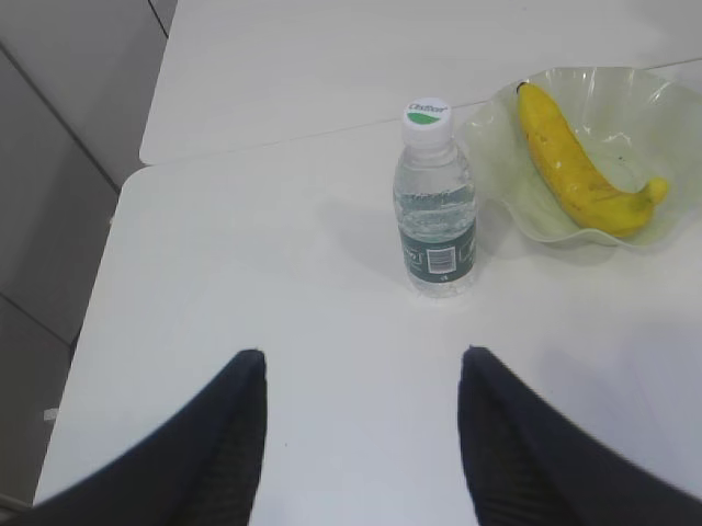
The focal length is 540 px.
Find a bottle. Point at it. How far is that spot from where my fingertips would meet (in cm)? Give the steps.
Where the fingertips would meet: at (361, 387), depth ≈ 12.0 cm
Bottle: at (436, 202), depth ≈ 36.1 cm
Forward = object depth - fingertip depth = 36.1 - 12.0 = 24.1 cm
Right of the fingertips ≈ 5.4 cm
Down from the fingertips ≈ -6.1 cm
Total distance = √(forward² + right² + down²) = √(24.1² + 5.4² + (-6.1)²) = 25.4 cm
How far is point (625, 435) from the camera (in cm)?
35.3
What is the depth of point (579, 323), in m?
0.407
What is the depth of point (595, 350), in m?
0.392
